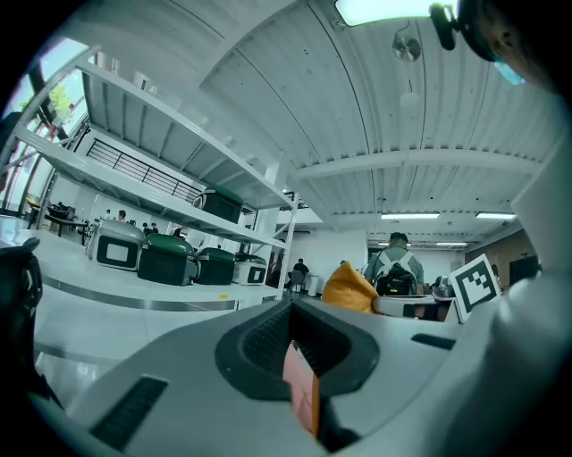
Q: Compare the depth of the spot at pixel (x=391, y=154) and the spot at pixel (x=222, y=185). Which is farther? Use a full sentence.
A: For the spot at pixel (x=391, y=154) versus the spot at pixel (x=222, y=185), the deeper object is the spot at pixel (x=391, y=154).
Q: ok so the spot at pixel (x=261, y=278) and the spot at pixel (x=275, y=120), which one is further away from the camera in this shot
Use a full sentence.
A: When the spot at pixel (x=261, y=278) and the spot at pixel (x=275, y=120) are compared by camera distance, the farther is the spot at pixel (x=275, y=120).
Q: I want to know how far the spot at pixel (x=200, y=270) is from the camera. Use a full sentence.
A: The spot at pixel (x=200, y=270) has a depth from the camera of 0.75 m.
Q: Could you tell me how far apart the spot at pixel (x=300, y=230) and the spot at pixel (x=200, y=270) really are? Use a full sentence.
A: Going straight from the spot at pixel (x=300, y=230) to the spot at pixel (x=200, y=270) covers 4.45 m.
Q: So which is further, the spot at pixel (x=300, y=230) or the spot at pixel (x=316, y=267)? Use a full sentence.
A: Comparing how far the spot at pixel (x=300, y=230) and the spot at pixel (x=316, y=267) are from the camera, the farther is the spot at pixel (x=300, y=230).
